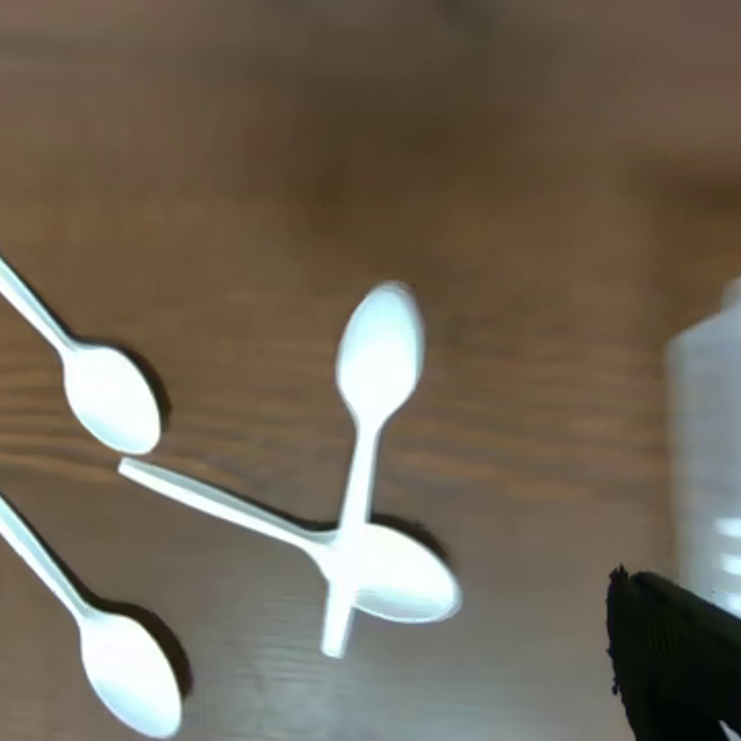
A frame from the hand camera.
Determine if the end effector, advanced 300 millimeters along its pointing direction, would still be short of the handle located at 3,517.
No
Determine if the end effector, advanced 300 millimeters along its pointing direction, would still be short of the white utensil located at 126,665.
No
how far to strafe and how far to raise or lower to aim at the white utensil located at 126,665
75 millimeters to the left and 187 millimeters down
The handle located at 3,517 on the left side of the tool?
Yes
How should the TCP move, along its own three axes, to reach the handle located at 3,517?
142 millimeters to the left, 139 millimeters down and 194 millimeters forward
